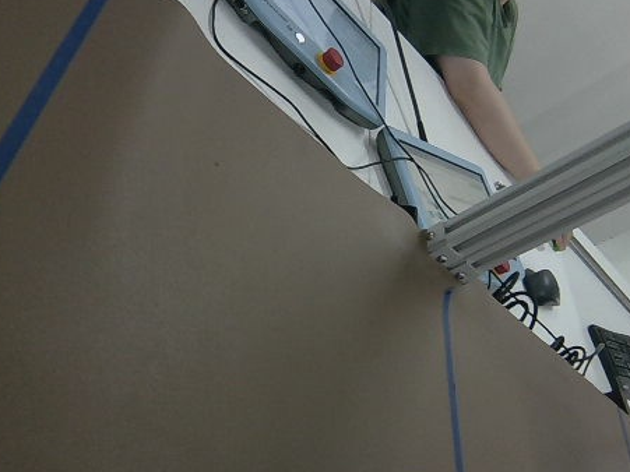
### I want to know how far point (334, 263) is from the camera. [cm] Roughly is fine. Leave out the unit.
54

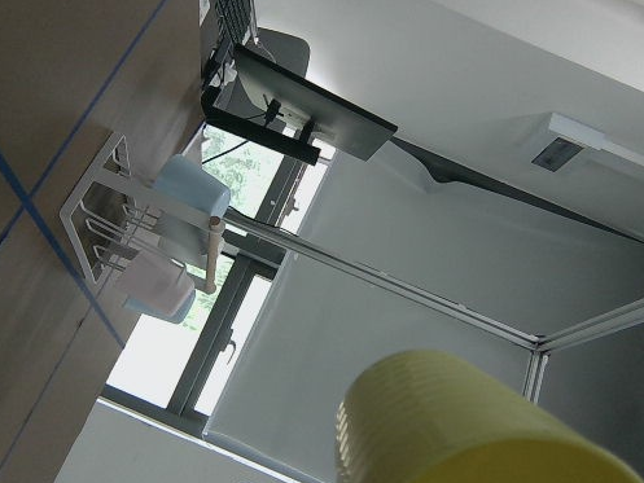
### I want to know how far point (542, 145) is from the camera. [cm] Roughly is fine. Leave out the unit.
264

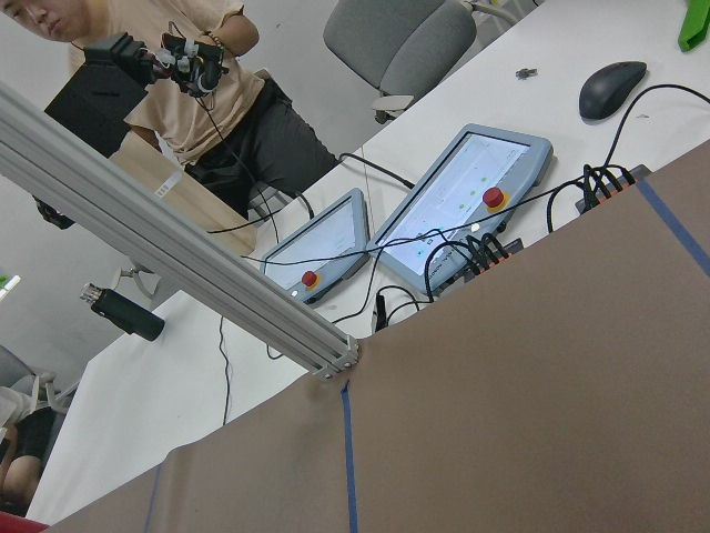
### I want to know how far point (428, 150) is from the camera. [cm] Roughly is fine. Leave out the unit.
102

